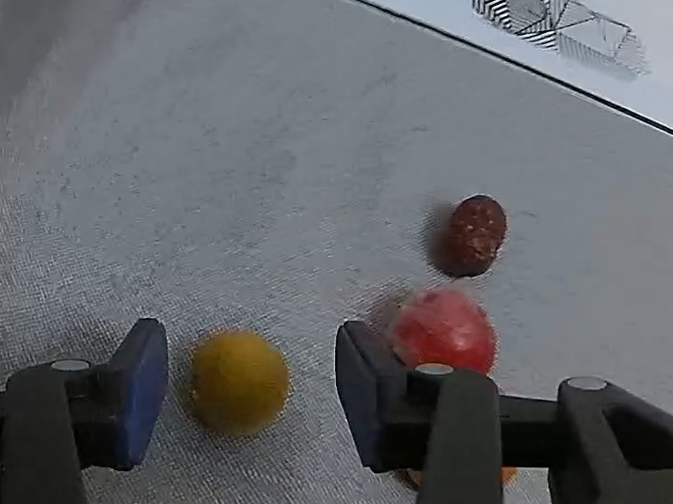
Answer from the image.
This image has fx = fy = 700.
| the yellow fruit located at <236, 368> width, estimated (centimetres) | 2.6 |
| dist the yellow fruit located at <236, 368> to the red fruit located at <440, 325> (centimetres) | 6.6 |
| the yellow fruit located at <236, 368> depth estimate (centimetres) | 18.1 |
